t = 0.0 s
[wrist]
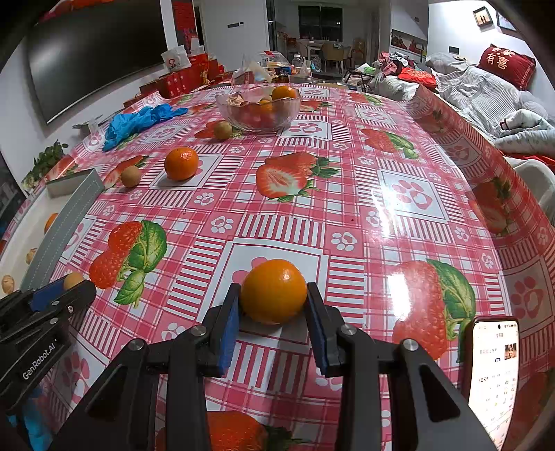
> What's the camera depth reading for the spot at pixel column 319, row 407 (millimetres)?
84 mm
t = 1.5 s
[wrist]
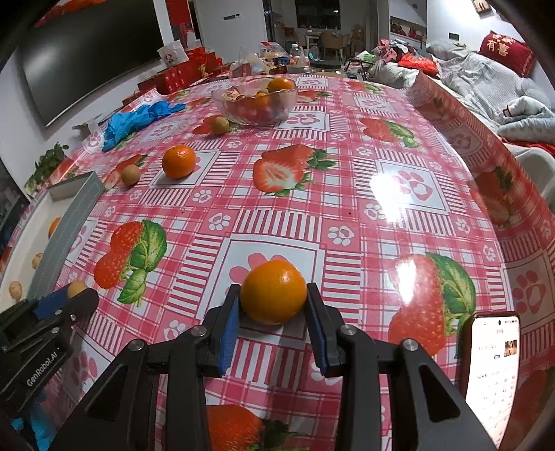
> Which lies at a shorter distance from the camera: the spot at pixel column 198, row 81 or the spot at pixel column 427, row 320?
The spot at pixel column 427, row 320
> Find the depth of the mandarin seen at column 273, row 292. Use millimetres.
97 mm
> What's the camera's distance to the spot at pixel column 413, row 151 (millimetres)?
211 mm
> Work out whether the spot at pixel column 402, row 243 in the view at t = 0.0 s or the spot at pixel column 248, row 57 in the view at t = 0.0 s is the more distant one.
The spot at pixel column 248, row 57 in the view at t = 0.0 s
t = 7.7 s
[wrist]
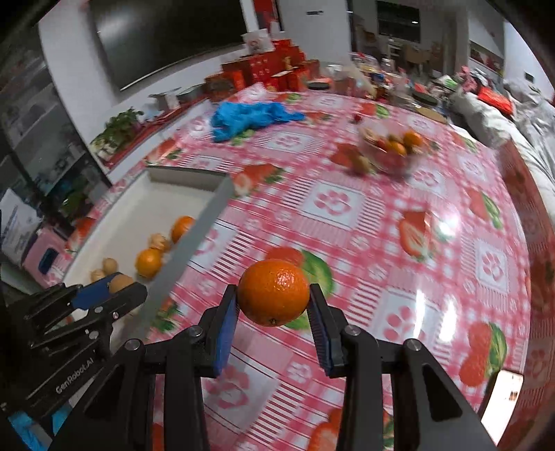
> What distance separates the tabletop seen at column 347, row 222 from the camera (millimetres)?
244 mm
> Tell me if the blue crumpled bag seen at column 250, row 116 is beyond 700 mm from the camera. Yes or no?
No
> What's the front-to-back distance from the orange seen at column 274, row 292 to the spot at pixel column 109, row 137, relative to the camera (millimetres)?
1060 mm
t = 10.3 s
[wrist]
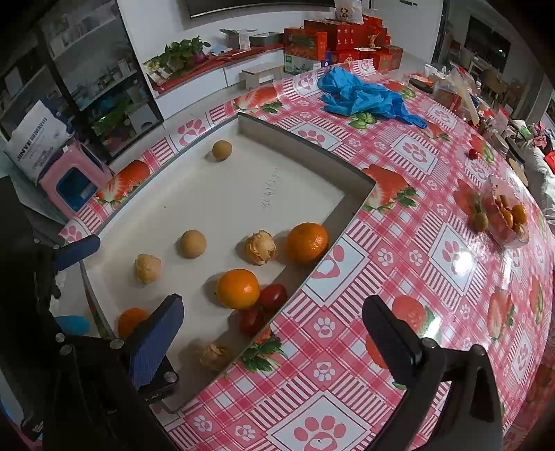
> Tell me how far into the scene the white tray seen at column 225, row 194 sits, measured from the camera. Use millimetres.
237 mm
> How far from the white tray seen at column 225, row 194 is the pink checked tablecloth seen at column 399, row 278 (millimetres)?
209 mm
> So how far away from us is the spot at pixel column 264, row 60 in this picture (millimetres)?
1285 mm
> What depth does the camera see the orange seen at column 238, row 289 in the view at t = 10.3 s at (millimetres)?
161 mm
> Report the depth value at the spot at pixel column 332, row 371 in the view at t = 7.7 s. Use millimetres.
61 mm
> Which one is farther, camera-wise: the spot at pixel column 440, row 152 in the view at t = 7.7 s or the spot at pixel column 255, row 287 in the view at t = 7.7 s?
The spot at pixel column 440, row 152 in the view at t = 7.7 s
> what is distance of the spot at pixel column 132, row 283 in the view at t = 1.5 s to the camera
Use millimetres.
143 mm
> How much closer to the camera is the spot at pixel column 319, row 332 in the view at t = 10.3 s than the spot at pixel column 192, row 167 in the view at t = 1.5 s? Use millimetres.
40 mm
